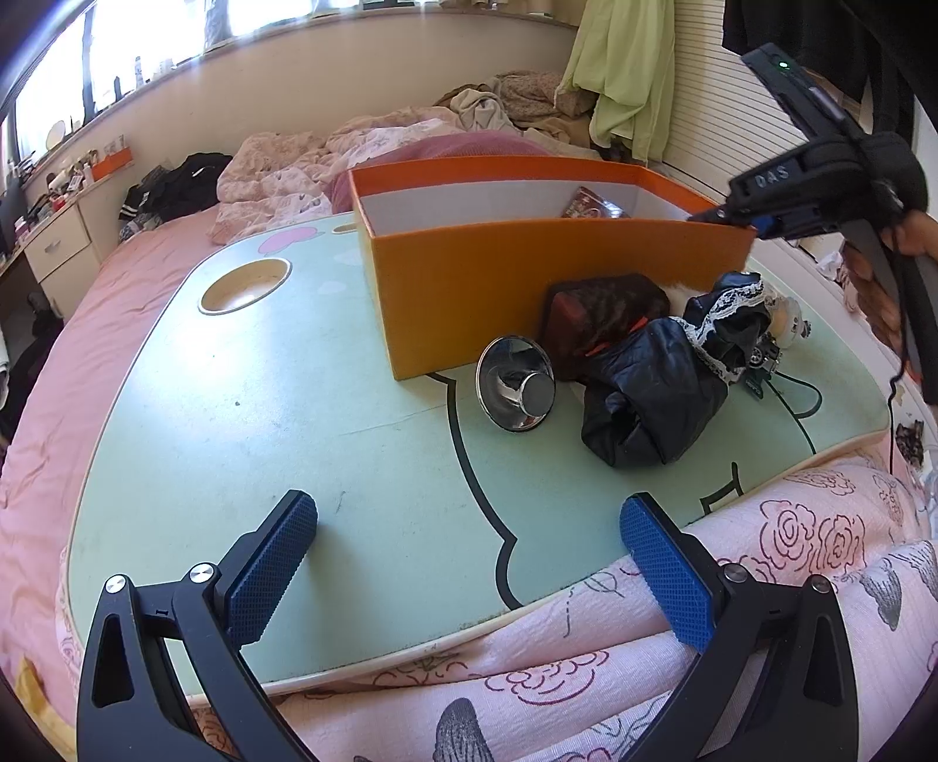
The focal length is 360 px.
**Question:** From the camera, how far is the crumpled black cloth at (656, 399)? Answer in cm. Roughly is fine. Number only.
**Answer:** 10

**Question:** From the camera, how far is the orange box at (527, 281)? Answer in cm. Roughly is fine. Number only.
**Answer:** 14

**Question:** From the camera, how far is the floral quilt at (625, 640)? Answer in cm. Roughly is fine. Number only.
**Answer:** 8

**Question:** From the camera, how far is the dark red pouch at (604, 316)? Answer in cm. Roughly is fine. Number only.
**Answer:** 13

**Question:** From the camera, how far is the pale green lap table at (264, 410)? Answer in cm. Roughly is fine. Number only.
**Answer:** 14

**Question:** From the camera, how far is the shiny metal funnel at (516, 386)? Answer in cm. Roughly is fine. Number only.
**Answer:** 14

